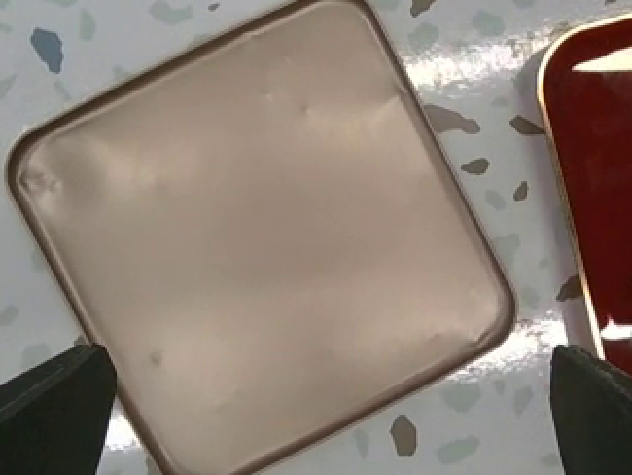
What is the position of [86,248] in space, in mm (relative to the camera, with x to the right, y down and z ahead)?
(-105, 5, 356)

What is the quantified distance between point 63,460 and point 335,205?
0.241m

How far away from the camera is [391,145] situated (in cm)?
35.5

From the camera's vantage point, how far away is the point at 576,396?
128 millimetres

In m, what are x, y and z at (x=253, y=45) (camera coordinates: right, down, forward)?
(-0.028, -0.089, 0.353)

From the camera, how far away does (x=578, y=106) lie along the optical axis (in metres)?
0.353

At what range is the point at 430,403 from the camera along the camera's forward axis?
0.362 m

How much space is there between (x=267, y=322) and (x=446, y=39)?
15.7cm

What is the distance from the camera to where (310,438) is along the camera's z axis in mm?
361

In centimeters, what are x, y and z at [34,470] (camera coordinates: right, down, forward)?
(-4.2, 3.4, 11.5)

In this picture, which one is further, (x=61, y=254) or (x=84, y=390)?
(x=61, y=254)

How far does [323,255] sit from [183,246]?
0.213 ft

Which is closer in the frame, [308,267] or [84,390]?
[84,390]

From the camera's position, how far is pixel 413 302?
0.358 m

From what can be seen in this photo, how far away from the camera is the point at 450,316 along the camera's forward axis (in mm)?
358

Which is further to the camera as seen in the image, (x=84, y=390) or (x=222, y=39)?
(x=222, y=39)

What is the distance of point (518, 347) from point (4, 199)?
0.250 meters

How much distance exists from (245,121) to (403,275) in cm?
10.3

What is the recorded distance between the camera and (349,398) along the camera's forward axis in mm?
360

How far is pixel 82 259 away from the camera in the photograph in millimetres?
357

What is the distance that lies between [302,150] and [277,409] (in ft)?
0.400
